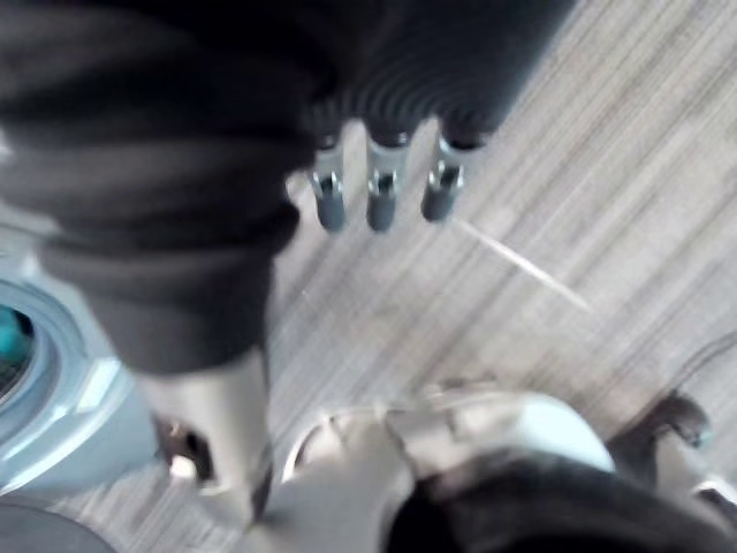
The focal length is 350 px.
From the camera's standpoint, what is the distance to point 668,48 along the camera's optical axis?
0.515 metres

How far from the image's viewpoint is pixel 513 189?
22.90 inches

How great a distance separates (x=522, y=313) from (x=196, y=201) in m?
0.589

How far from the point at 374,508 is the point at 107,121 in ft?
0.374

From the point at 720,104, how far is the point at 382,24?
0.714 metres

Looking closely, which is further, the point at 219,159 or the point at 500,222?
the point at 500,222

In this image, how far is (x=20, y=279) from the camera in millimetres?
370

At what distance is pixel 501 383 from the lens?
0.563 m

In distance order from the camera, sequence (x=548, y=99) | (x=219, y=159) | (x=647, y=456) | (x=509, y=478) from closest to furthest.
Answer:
(x=219, y=159)
(x=509, y=478)
(x=647, y=456)
(x=548, y=99)

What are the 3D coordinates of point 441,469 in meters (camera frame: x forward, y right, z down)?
(0.109, 0.026, 0.056)

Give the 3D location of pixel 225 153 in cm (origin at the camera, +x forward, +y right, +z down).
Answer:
(4.6, -1.7, -1.8)

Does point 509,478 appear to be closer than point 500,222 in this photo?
Yes

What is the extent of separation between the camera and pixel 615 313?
516 millimetres

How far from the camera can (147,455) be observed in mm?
769

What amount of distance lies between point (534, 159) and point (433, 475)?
0.600m

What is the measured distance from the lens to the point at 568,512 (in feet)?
0.360

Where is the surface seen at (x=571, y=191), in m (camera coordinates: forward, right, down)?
(0.549, 0.336, -0.154)

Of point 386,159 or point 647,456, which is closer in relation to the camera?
point 386,159

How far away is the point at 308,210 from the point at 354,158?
0.139m

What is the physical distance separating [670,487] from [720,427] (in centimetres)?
12.4

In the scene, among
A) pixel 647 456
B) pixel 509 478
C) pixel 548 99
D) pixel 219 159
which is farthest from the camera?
pixel 548 99

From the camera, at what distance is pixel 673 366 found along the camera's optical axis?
48.6 centimetres

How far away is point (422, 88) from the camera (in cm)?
6.8
